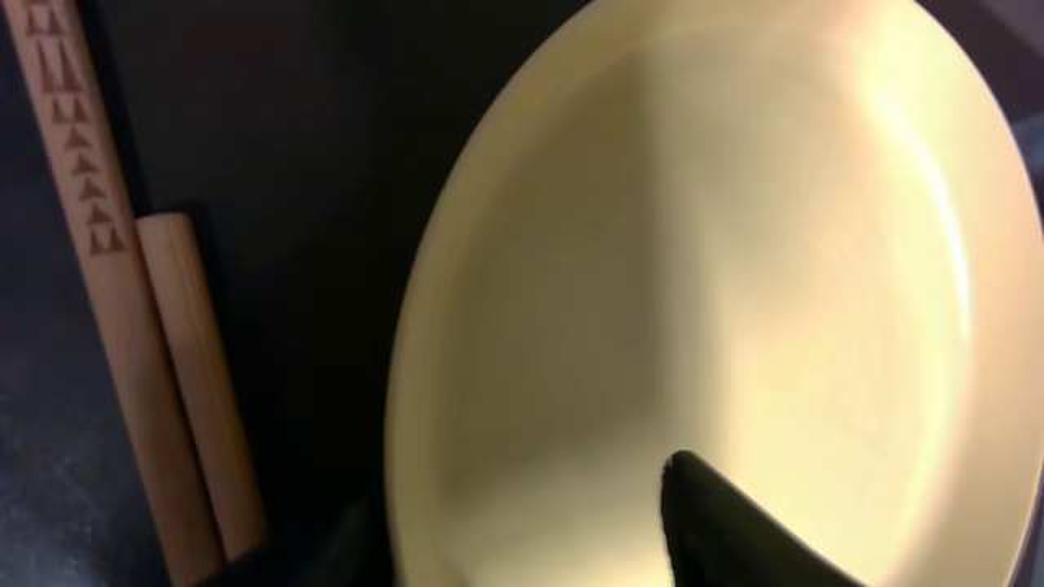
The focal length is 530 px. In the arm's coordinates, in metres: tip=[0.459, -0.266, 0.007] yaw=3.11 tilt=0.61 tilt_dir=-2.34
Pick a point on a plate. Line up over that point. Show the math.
Plate: pixel (726, 279)
Spot straight below the gripper: (501, 466)
Error right in the image ≈ 0.055 m
Error up in the image ≈ 0.038 m
Image right, in the arm's axes = (cos(yaw), sin(yaw)) = (cos(3.11), sin(3.11)) = (-1.000, 0.032)
Image up, in the arm's axes = (-sin(yaw), cos(yaw)) = (-0.032, -1.000)
Move = error right × image right + error up × image up = 0.055 × (-1.000, 0.032) + 0.038 × (-0.032, -1.000) = (-0.056, -0.036) m
Goal = tip + move = (0.459, -0.266) + (-0.056, -0.036) = (0.403, -0.302) m
Length of the move = √((-0.056)² + (-0.036)²) = 0.067 m
Lined up before moving (within 0.02 m)? 0.067 ≥ 0.02, so no
